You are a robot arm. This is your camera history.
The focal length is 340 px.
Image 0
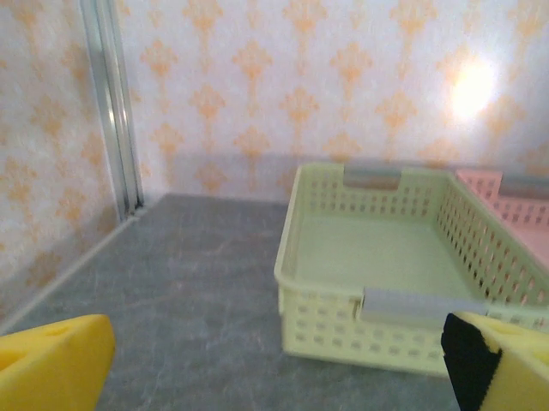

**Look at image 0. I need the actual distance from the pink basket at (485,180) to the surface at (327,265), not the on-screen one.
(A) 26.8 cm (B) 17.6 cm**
(A)

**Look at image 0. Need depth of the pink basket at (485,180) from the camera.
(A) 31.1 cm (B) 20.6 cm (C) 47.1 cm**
(C)

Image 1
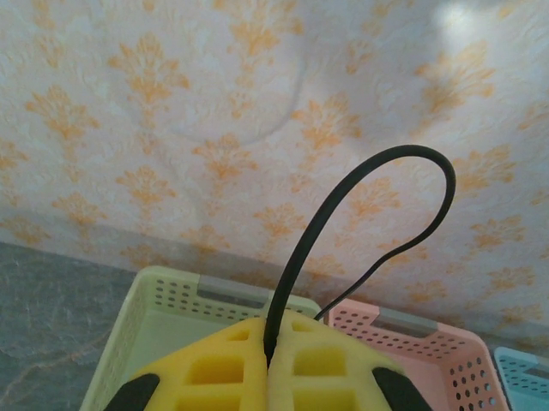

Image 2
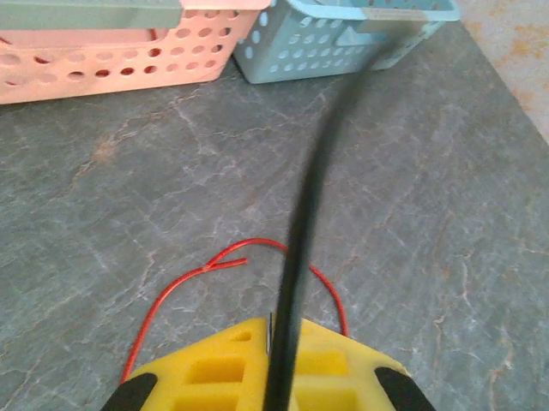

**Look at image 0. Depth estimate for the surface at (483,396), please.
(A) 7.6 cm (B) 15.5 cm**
(A)

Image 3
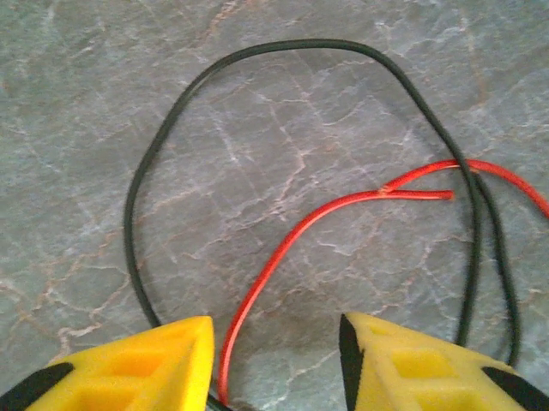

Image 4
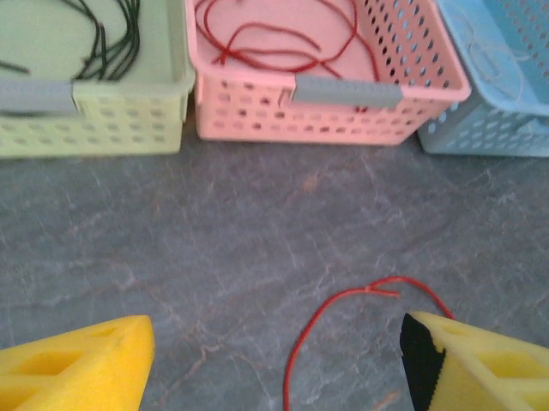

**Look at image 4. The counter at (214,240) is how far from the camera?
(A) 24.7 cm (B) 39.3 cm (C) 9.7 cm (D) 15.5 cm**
(A)

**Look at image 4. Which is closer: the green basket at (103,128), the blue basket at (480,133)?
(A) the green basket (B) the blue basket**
(A)

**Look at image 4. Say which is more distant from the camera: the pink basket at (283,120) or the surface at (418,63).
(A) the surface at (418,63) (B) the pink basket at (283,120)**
(A)

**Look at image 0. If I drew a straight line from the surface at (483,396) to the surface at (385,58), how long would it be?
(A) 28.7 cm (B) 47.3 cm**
(B)

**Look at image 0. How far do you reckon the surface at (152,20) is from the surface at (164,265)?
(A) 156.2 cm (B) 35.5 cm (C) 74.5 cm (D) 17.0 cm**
(B)

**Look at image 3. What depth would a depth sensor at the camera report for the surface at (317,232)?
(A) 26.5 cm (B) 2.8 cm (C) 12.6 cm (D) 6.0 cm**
(C)

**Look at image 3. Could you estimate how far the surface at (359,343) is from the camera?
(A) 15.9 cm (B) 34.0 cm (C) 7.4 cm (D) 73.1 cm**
(C)

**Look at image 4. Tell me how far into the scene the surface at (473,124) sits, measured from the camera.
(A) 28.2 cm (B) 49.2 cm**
(A)

